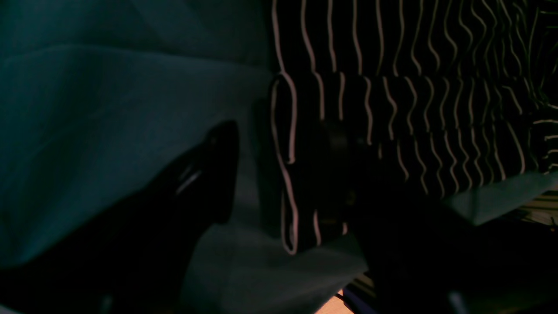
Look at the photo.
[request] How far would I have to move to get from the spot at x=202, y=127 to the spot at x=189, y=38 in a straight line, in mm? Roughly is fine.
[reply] roughly 58 mm
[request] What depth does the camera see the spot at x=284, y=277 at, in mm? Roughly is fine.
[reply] roughly 179 mm
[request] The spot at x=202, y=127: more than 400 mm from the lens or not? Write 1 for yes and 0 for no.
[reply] 0
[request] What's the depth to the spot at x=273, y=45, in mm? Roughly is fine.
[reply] roughly 179 mm
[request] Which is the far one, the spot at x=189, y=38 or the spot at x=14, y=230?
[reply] the spot at x=189, y=38
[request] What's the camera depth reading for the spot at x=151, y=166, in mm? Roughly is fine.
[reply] roughly 142 mm
